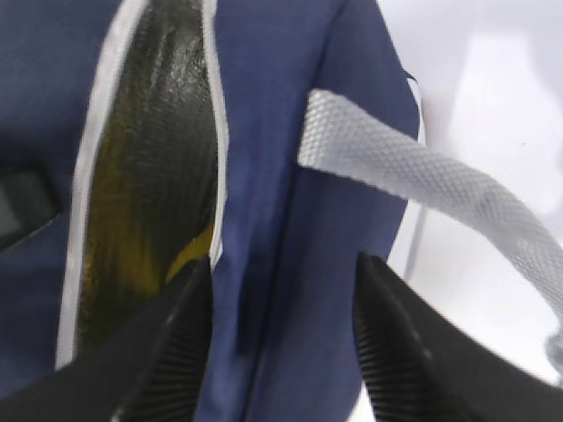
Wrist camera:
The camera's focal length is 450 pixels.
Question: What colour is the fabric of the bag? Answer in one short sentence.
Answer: The bag's fabric is navy blue.

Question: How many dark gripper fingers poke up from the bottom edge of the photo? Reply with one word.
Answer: Two

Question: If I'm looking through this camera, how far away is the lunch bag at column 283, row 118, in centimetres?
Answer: 10.9

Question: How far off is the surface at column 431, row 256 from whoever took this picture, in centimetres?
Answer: 28.5

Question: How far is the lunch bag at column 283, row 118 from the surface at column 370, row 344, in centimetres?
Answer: 5.7

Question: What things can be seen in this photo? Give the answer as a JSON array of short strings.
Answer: ["fabric bag", "woven strap", "zip edges", "yellow item inside the bag", "gripper fingers", "pale surface"]

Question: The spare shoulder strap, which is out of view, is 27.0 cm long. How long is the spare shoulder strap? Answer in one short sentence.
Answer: The spare shoulder strap is 27.0 cm long.

